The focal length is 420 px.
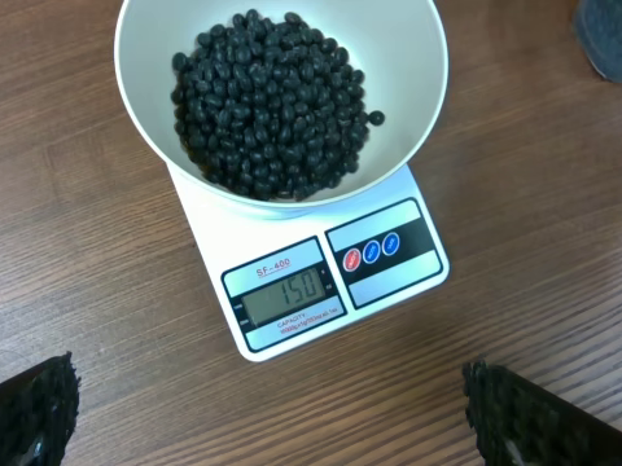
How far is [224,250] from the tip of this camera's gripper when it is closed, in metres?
0.18

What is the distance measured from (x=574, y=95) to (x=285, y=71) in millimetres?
249

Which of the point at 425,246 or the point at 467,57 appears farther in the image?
the point at 467,57

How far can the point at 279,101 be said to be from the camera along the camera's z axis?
0.25 metres

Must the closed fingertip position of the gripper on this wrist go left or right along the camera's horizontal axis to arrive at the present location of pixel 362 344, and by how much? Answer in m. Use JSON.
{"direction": "right", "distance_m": 0.042}

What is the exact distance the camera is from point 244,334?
0.26 metres

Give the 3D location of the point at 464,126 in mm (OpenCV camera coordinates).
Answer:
(118, -82, 332)

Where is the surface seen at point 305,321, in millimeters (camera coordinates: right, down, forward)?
(-4, 57, 271)

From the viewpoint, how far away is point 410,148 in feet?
0.70

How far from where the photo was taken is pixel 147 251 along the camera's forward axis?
0.924 feet

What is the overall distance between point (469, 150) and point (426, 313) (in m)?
0.13

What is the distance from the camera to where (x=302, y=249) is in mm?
275

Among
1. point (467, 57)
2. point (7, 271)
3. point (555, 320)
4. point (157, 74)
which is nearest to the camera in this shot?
point (157, 74)

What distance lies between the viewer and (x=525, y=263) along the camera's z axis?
31.8 cm

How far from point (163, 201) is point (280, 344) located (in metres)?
0.13

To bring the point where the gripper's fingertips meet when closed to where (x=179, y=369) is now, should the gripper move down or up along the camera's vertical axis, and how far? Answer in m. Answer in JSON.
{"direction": "down", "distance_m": 0.056}

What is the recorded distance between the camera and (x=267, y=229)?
272mm

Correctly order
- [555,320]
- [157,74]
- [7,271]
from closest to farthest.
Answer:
[157,74] → [7,271] → [555,320]

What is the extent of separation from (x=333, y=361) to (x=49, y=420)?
221 mm

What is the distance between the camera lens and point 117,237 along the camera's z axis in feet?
0.92

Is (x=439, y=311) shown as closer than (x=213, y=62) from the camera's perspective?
No

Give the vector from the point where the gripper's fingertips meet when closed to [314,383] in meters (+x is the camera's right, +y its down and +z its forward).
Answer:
(0.009, 0.067, 0.187)

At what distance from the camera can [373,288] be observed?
0.28 metres

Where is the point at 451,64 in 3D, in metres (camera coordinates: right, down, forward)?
(0.111, -0.134, 0.341)

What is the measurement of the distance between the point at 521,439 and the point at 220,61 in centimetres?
24.1

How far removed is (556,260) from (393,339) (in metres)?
0.14
